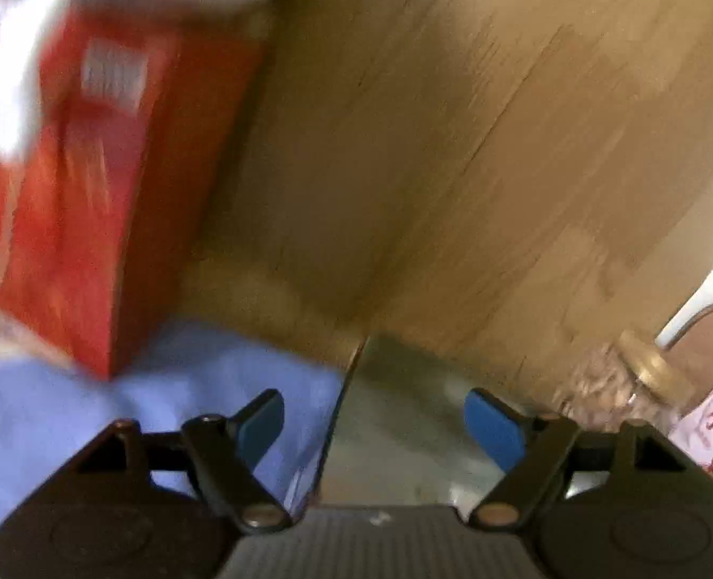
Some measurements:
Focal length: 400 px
> Do you think the wooden table near (477,151) or pixel (512,31) is closer to the camera? Tell me briefly.
It's pixel (512,31).
> Work out how far the blue cloth near (51,428) is from the camera's viewpoint. Tell me briefly.
Depth: 158 millimetres.
> If I'm looking through this camera, how far away is the red snack box near (78,178)? Tell me briefly.
Looks like 144 millimetres.
> What distance separates the gold lid near (656,370) from the camera? Tell me briefly.
The camera is 239 millimetres from the gold lid near (656,370).
